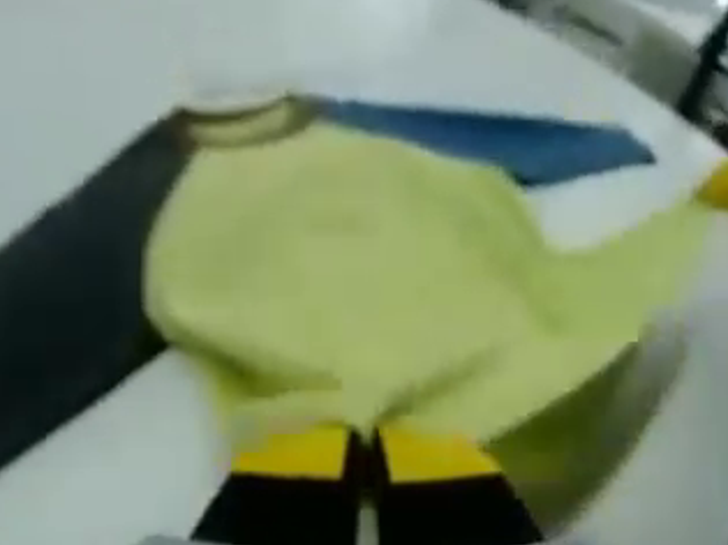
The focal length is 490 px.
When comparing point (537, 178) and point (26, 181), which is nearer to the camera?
point (26, 181)

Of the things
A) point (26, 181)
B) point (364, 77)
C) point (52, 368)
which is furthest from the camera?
point (364, 77)

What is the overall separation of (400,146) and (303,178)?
0.112 meters

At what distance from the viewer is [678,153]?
60.5cm

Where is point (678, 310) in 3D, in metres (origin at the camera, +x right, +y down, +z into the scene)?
(0.274, 0.040, 0.367)

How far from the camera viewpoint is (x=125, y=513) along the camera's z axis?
0.190 metres

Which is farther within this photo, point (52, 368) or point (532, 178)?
point (532, 178)

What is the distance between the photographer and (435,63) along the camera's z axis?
0.617m

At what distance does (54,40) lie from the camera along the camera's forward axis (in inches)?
18.72

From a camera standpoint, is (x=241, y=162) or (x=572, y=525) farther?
(x=241, y=162)

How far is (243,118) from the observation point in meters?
0.421

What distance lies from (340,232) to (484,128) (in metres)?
0.242

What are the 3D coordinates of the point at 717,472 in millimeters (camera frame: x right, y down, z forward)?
(245, 149, 258)

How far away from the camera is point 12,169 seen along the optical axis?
0.317m

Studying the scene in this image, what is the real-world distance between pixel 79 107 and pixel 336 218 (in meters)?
0.278

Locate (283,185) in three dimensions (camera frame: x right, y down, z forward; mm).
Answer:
(-60, -63, 355)

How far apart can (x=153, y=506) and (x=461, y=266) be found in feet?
0.805

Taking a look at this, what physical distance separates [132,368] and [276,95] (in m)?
0.324

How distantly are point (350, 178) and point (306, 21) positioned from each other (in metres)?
0.389

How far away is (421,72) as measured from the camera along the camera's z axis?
0.580 m

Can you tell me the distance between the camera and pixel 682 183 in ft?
1.771

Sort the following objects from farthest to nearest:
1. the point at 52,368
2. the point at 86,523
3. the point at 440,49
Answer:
the point at 440,49
the point at 52,368
the point at 86,523

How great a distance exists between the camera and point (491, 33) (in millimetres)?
782
